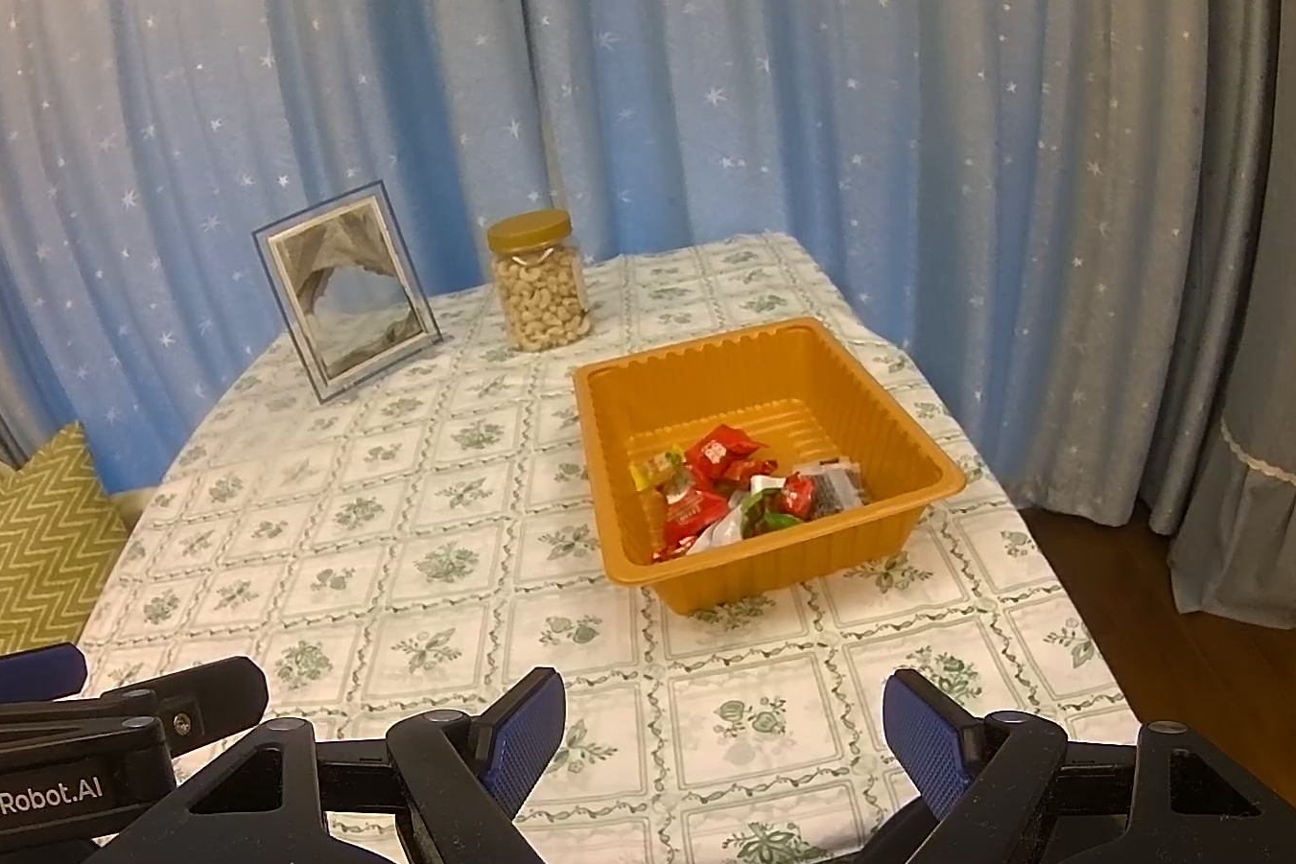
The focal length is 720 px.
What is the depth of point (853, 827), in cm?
31.8
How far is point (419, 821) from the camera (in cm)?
6.8
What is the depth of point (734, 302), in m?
0.80
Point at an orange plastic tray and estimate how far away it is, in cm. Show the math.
Position in the image: (929, 456)
Opposite edges: (593, 500), (917, 423)
Size in the image = sqrt((917 - 593)^2 + (500 - 423)^2) = 333 px
Physical size ≈ 21.6 cm
Distance = focal length * physical size / size in the image = 720 * 21.6 / 333 = 46.7 cm
